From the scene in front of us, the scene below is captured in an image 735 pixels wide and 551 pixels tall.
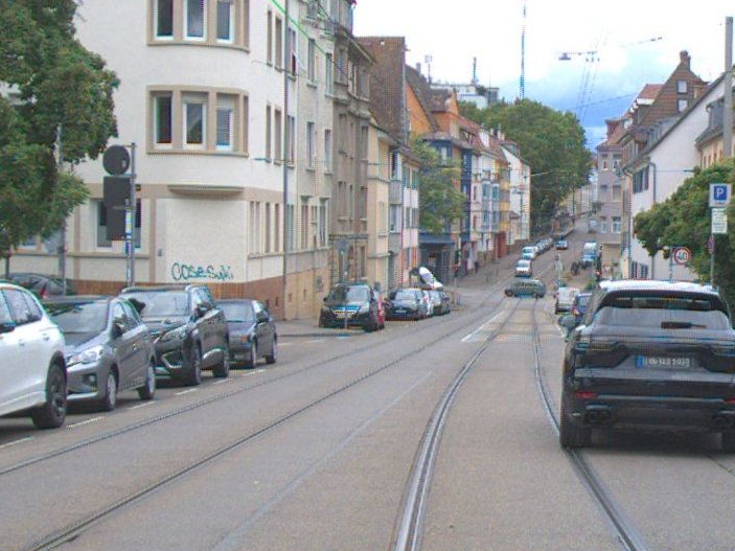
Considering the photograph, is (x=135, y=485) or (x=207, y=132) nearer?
(x=135, y=485)

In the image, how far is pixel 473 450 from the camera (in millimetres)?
16607

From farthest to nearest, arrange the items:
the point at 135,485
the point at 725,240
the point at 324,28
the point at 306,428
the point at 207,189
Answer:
the point at 324,28 > the point at 207,189 > the point at 725,240 > the point at 306,428 > the point at 135,485

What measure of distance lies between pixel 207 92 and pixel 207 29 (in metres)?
1.95

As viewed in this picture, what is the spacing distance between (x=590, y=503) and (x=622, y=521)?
859mm

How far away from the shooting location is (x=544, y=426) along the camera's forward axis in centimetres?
1925

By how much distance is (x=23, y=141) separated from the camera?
2920 cm

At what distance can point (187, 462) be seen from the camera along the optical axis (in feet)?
49.7

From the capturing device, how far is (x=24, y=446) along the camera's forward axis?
57.6 feet

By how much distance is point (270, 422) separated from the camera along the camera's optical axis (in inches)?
760

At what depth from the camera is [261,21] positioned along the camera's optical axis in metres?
59.9

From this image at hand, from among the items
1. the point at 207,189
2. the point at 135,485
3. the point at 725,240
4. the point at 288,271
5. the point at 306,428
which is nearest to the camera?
the point at 135,485

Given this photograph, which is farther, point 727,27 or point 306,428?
point 727,27

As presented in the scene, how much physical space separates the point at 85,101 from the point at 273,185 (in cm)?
3390

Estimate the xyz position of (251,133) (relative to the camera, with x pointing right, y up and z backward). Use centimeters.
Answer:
(-385, 457, -5841)

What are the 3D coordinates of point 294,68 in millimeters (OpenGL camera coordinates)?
(-2859, 7849, -68532)

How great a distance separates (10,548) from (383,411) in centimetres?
1155

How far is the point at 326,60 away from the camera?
76491 mm

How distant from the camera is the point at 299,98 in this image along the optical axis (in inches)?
2738

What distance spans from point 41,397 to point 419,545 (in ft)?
30.5

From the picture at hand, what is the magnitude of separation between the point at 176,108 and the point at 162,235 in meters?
3.94

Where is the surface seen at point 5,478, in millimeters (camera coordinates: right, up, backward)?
(-2853, -1542, -14028)

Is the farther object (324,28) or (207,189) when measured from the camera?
(324,28)
